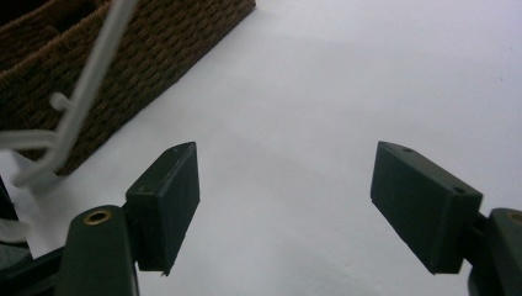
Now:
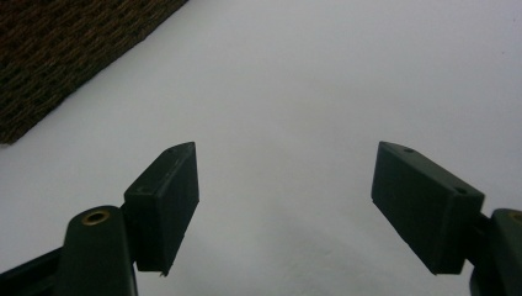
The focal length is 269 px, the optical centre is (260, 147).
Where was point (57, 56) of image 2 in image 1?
[107, 100]
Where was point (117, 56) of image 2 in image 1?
[155, 97]
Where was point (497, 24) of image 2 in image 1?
[495, 53]
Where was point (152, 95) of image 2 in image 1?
[185, 130]
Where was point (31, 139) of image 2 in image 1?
[84, 171]
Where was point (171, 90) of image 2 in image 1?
[202, 125]
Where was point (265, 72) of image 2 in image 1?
[284, 105]
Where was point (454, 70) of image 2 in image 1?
[457, 97]
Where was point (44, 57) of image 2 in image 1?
[98, 101]
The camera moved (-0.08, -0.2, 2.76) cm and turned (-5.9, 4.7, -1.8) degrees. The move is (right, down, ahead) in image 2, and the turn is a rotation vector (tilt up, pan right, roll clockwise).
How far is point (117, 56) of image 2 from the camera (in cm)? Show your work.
Same point in image 1: (155, 97)
Lens distortion: small
Corrected for the turn = (155, 97) rotated by (5.9, -4.7, 1.8) degrees = (128, 61)
Disparity in x = 128 - 117 = 11 px
Pixels from centre = 128 - 260 = -132 px
Depth = (focal length * move right - pixels from centre * move ahead) / disparity = (269 * (-0.08) - (-132) * 2.76) / 11 = (-21.52 - (-364.32)) / 11 = 342.8 / 11 = 31.2 cm
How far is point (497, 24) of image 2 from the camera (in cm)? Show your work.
Same point in image 1: (495, 53)
Lens distortion: small
Corrected for the turn = (495, 53) rotated by (5.9, -4.7, 1.8) degrees = (470, 35)
Disparity in x = 470 - 497 = -27 px
Pixels from centre = 470 - 260 = 210 px
Depth = (focal length * move right - pixels from centre * move ahead) / disparity = (269 * (-0.08) - 210 * 2.76) / (-27) = (-21.52 - 579.6) / (-27) = -601.12 / (-27) = 22.3 cm
